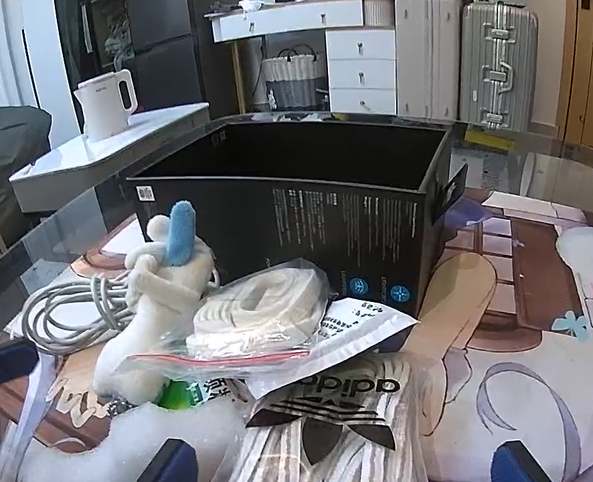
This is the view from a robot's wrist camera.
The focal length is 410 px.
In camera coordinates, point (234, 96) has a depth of 244 cm.
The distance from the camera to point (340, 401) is 13 cm.
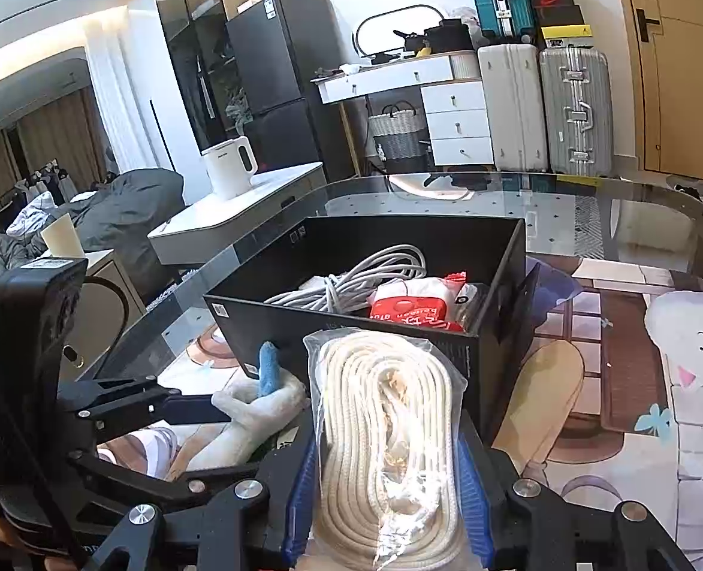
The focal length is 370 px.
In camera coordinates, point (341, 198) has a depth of 68 cm.
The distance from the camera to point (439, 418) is 10 cm.
